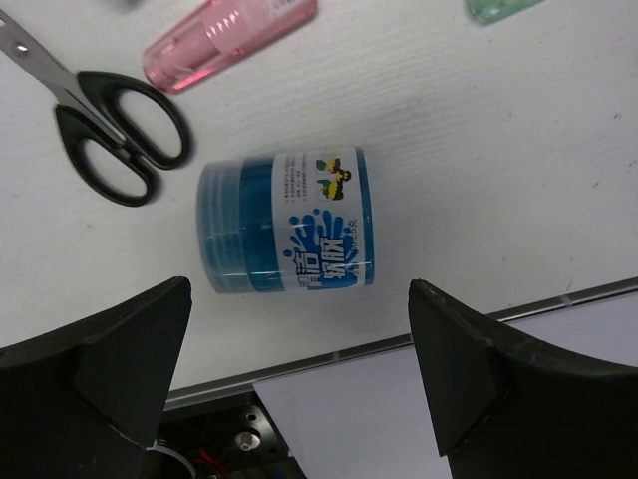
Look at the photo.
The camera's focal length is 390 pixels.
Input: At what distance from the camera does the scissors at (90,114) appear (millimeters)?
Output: 192
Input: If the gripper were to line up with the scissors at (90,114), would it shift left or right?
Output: left
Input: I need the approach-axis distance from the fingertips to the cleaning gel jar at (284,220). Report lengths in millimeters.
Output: 22
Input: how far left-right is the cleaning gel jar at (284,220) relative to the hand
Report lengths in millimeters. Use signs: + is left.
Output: 5
